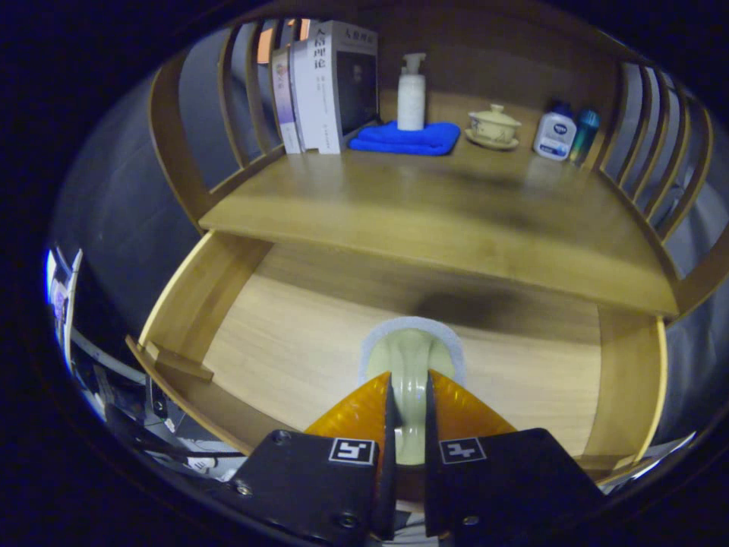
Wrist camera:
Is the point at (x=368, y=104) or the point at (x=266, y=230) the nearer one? The point at (x=266, y=230)
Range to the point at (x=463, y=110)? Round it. 12 in
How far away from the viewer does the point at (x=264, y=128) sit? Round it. 11 in
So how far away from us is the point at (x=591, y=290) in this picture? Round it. 5 in
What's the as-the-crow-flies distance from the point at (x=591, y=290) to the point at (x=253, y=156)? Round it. 17 in
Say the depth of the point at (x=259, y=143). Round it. 11 in
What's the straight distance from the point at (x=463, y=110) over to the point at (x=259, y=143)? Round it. 13 in
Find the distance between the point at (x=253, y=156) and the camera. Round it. 11 in
